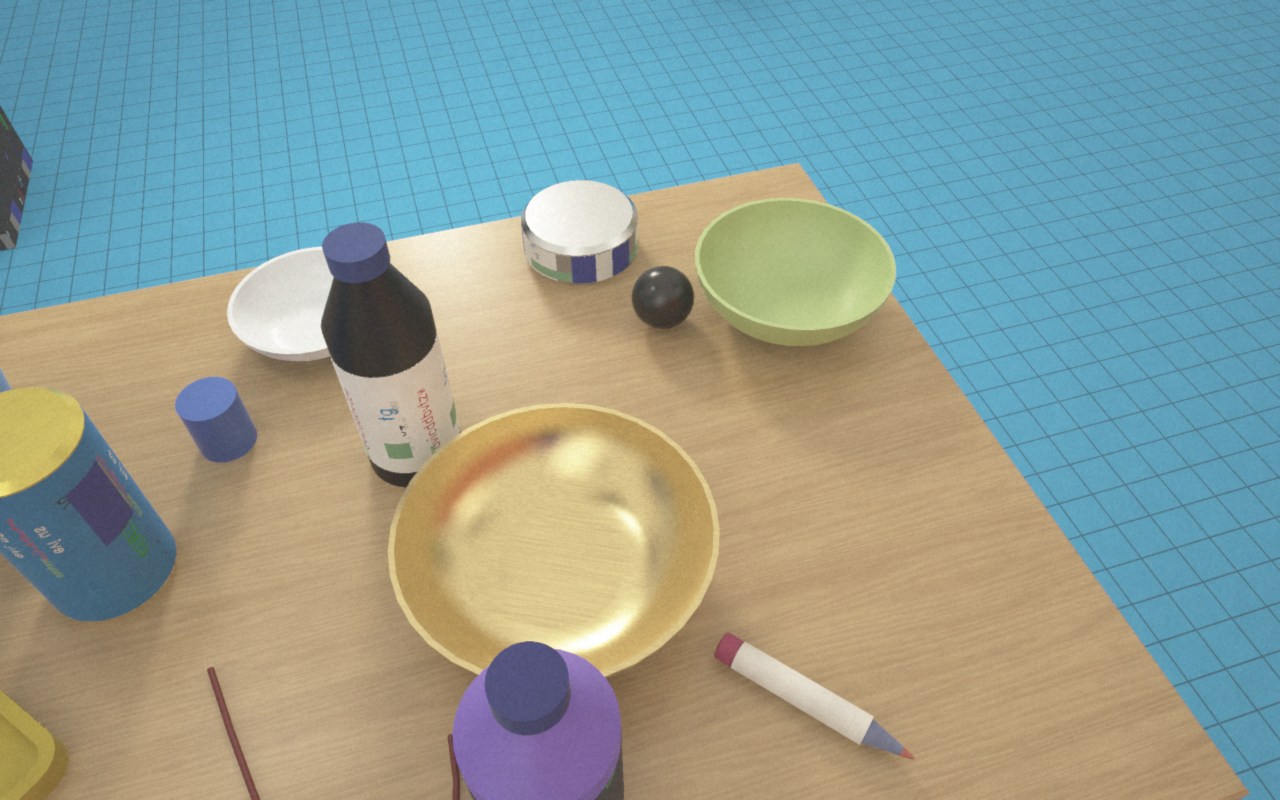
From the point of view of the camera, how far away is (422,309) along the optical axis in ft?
1.569

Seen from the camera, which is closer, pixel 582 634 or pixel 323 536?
pixel 582 634

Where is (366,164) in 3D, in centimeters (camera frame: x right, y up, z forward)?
(-53.0, 45.7, 179.2)

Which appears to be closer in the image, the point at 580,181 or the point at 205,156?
the point at 580,181

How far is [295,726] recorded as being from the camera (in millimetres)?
458

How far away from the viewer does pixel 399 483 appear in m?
0.550

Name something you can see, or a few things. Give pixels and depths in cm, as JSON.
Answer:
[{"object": "cylinder", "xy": [216, 419], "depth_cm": 53.8}, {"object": "bowl", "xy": [554, 538], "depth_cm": 52.4}]

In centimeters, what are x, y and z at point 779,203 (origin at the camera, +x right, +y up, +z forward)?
(10.0, 14.1, 66.3)

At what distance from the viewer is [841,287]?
0.655 meters

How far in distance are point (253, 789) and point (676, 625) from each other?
0.213 meters

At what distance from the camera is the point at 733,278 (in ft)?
2.164

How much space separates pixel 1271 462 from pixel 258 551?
4.497ft

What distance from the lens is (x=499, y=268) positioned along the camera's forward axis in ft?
2.231

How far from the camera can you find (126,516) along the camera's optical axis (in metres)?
0.465

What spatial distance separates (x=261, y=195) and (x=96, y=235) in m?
0.289

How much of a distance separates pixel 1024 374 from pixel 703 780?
1160 millimetres

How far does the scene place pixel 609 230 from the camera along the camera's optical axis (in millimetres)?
653

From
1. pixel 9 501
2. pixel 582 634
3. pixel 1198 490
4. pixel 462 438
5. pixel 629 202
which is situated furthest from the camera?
pixel 1198 490
